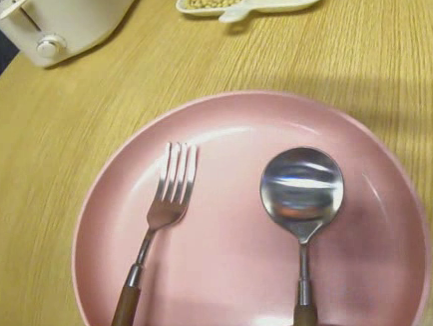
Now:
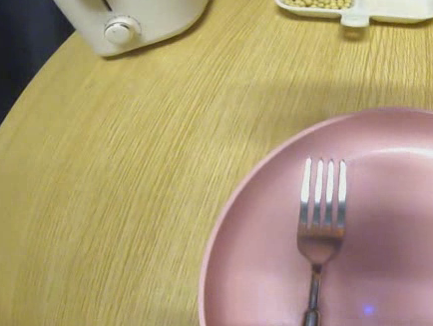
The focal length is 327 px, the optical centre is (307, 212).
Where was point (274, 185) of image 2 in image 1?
[136, 170]
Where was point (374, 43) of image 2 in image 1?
[254, 34]
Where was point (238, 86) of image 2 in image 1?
[134, 86]
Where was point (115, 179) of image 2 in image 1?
[42, 172]
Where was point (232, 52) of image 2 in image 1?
[136, 56]
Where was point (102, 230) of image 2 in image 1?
[32, 213]
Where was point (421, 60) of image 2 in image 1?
[294, 44]
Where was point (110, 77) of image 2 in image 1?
[46, 85]
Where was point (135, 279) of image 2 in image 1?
[51, 250]
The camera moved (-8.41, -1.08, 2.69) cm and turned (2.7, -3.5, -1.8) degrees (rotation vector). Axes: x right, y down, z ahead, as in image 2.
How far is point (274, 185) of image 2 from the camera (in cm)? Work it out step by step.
Same point in image 1: (136, 170)
Lens distortion: too large to triangulate
Depth: about 17.7 cm
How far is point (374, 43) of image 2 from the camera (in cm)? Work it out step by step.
Same point in image 1: (254, 34)
Lens distortion: too large to triangulate
Depth: about 24.0 cm
